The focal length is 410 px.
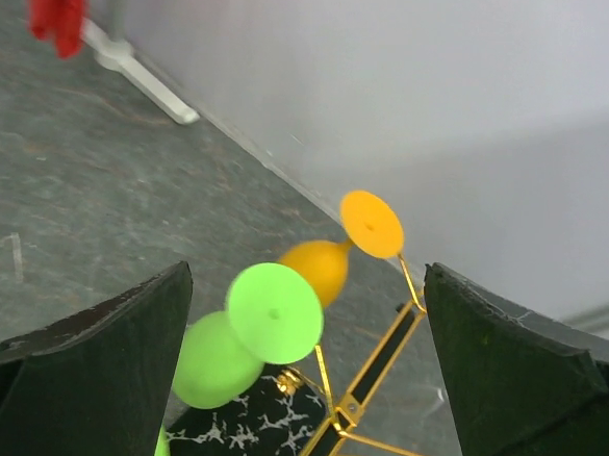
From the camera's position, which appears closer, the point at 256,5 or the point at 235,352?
the point at 235,352

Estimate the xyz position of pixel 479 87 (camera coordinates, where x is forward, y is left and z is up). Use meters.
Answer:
(0.521, -0.227, 0.182)

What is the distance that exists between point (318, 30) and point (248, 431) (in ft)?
1.773

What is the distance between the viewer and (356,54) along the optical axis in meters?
0.563

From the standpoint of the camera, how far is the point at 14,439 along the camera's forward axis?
0.207ft

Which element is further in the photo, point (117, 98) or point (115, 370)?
point (117, 98)

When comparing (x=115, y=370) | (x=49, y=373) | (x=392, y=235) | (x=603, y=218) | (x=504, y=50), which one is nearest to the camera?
(x=49, y=373)

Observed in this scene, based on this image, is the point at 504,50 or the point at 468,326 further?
the point at 504,50

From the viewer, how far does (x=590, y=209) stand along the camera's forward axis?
566 millimetres

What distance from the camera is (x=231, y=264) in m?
0.631

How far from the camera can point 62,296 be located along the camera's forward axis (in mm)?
505

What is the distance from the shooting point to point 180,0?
0.636 metres

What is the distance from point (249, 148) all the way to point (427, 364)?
0.502 meters

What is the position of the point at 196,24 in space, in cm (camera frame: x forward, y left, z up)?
(65.1, 17.3, 32.6)

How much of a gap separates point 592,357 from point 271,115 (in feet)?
2.205

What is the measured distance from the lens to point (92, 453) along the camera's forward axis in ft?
0.271

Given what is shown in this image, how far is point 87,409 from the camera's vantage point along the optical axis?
0.262 ft

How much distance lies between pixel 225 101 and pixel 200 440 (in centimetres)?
53.4

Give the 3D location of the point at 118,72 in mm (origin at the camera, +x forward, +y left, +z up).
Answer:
(718, 328, 274)

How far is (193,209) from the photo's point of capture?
64.8 cm

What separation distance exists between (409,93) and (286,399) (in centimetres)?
45.3

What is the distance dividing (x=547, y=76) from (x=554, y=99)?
0.031 m

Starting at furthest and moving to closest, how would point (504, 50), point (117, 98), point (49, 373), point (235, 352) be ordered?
point (117, 98)
point (504, 50)
point (235, 352)
point (49, 373)
